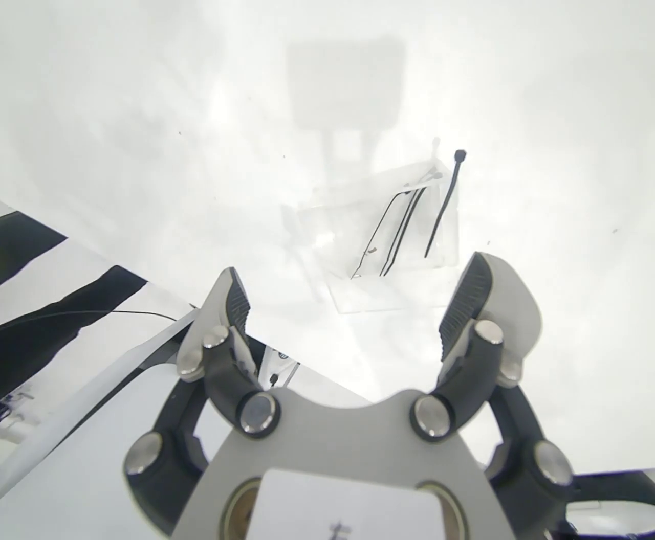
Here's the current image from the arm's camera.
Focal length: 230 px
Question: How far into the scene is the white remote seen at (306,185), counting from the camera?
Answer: No white remote in view, so I can't say.

Question: In terms of distance to the camera, which is greater: the spot at (347,158) or the spot at (97,207)?
Answer: The spot at (97,207).

Question: The spot at (560,298) — depth?
Answer: 19.4cm.

